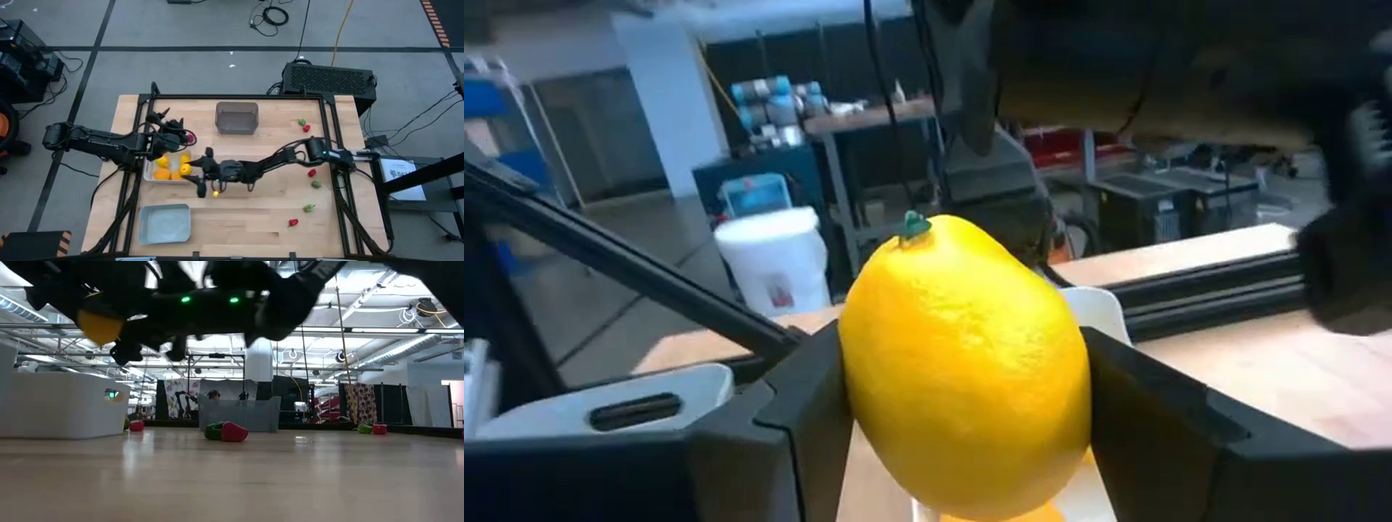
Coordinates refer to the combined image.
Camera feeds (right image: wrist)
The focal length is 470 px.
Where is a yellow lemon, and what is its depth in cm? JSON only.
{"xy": [964, 369], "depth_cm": 7.7}
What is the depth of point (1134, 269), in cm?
49.2
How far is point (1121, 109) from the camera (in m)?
0.161
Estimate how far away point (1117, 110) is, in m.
0.162
